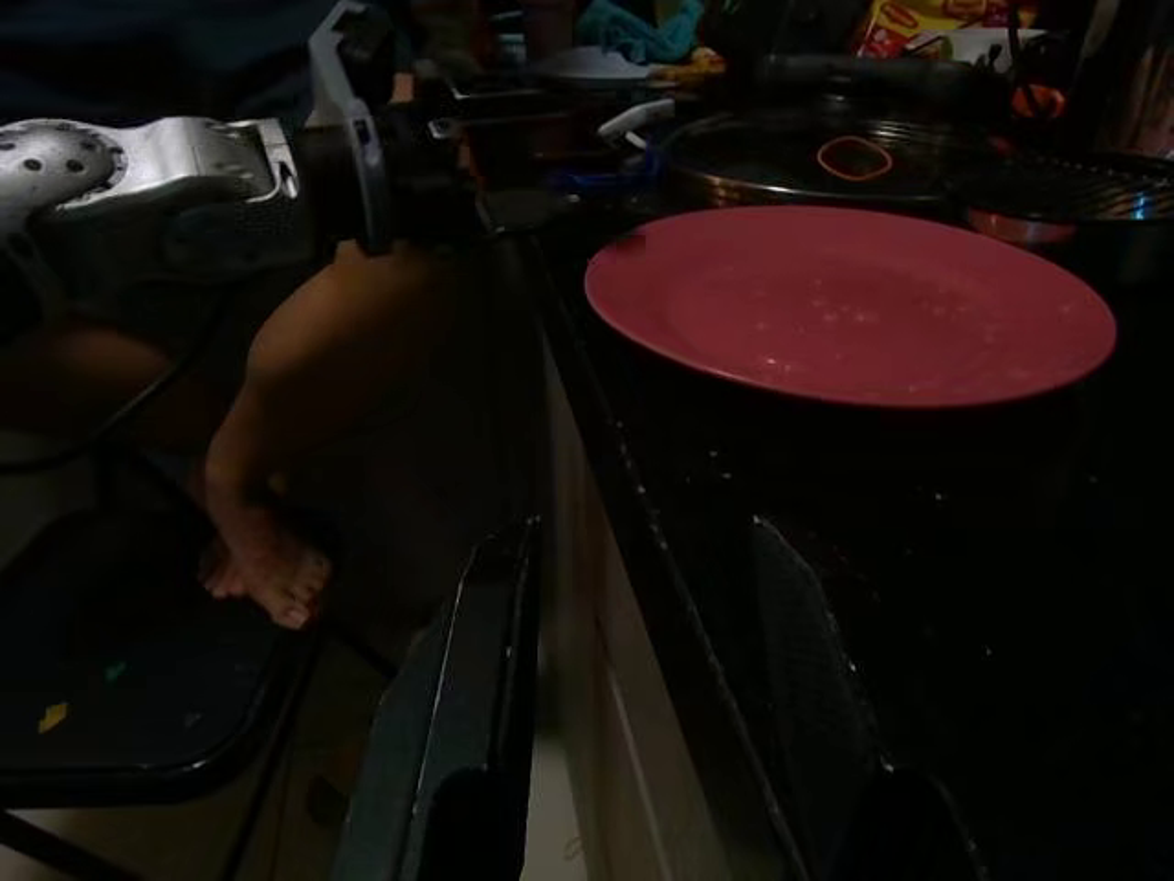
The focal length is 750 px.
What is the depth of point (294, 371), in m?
0.617
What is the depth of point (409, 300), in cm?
54.9
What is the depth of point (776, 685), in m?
0.092
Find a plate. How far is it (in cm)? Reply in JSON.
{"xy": [826, 303], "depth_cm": 33.0}
